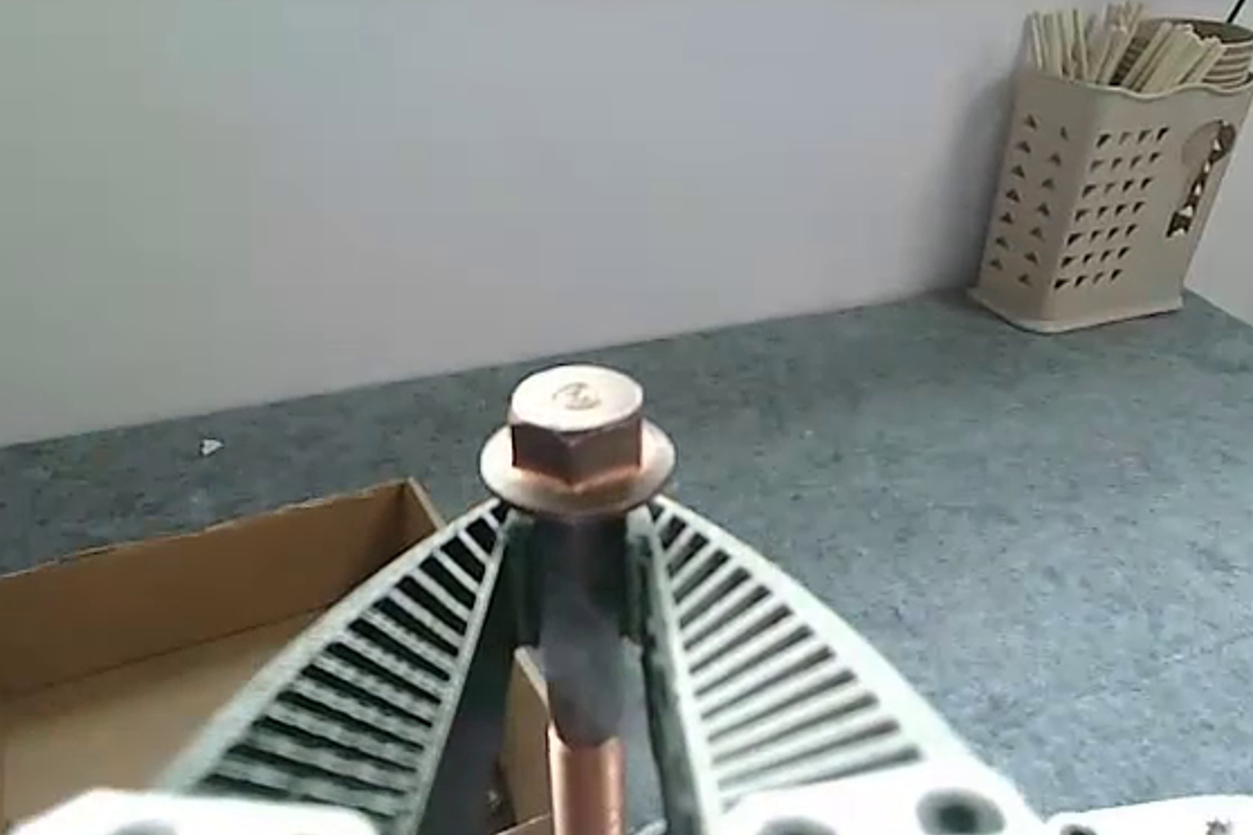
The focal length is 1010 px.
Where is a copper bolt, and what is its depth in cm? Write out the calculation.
Position in the image: (589, 773)
Endpoints: (553, 803), (623, 803)
Size in the image = 623 - 553 = 70 px
Real size ≈ 1.0 cm
Distance = focal length × real size / size in the image = 1010 × 1.0 / 70 = 14.4 cm
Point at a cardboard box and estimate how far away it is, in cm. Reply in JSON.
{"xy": [88, 661], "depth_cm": 34.6}
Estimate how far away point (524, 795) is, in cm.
30.7
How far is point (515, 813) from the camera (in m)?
0.313
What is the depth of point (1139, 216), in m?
0.648
